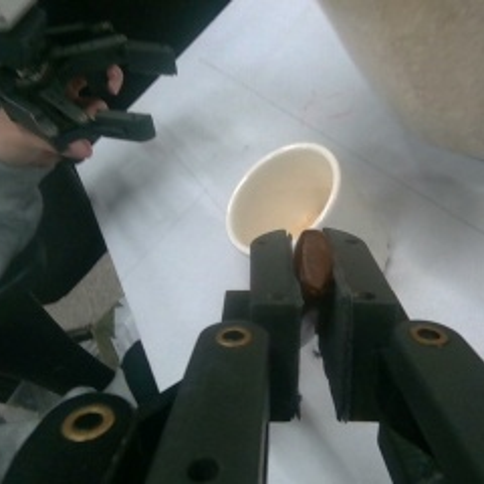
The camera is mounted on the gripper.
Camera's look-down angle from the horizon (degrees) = 41
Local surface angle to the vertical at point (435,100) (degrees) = 2
